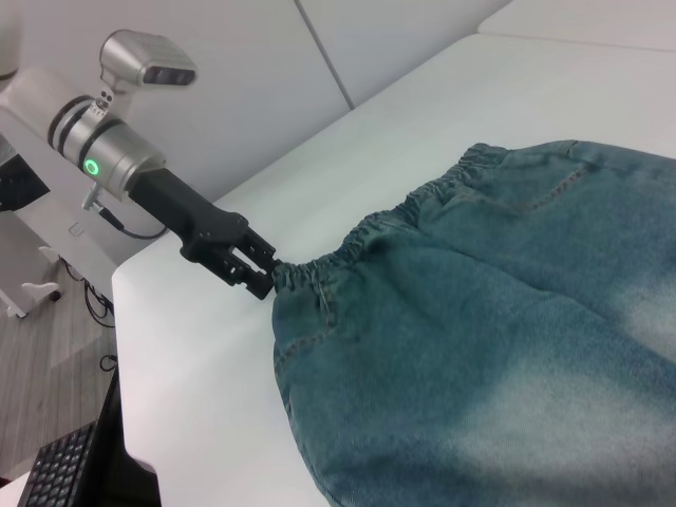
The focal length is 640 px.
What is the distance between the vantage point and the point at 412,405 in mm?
402

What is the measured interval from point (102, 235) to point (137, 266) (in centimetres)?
7.8

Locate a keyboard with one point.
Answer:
(58, 469)

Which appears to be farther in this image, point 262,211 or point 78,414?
point 78,414

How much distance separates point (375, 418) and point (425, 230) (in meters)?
0.196

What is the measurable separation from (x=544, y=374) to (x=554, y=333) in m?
0.030

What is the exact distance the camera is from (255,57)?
0.815 meters

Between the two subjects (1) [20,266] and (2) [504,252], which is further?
(1) [20,266]

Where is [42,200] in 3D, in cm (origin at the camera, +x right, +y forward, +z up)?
(-73.7, 157.5, 13.5)

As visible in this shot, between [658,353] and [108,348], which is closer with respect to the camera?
[658,353]

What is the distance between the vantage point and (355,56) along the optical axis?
86.4cm

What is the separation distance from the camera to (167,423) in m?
0.530

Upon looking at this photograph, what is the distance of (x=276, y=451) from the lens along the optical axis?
43.8 cm

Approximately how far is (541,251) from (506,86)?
0.323 metres

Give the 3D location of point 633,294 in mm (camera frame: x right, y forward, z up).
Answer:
(174, 390, -23)

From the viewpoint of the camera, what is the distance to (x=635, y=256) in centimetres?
41.2

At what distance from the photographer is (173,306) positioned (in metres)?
0.696

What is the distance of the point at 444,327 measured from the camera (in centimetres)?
44.6
